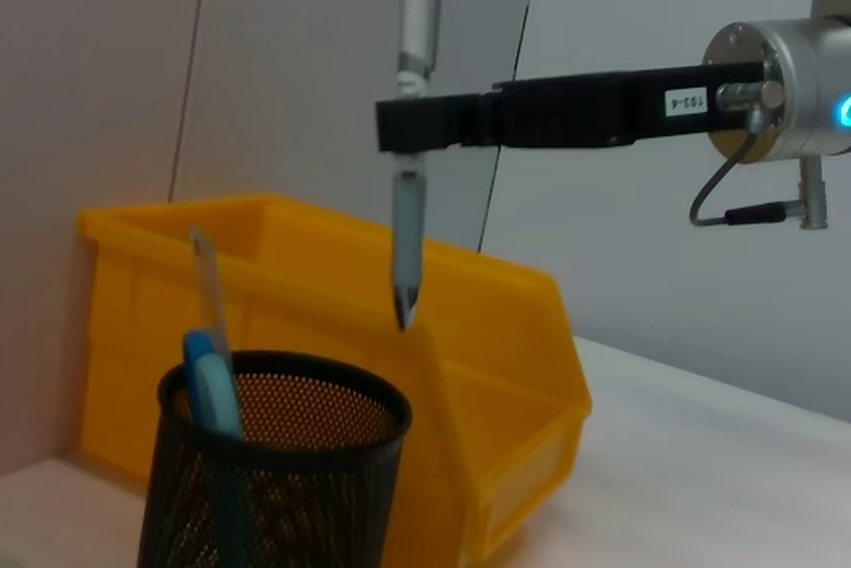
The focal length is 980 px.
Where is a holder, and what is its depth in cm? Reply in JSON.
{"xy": [276, 479], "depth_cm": 29.6}
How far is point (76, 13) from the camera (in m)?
0.426
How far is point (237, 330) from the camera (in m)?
0.424
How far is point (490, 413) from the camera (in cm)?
51.0
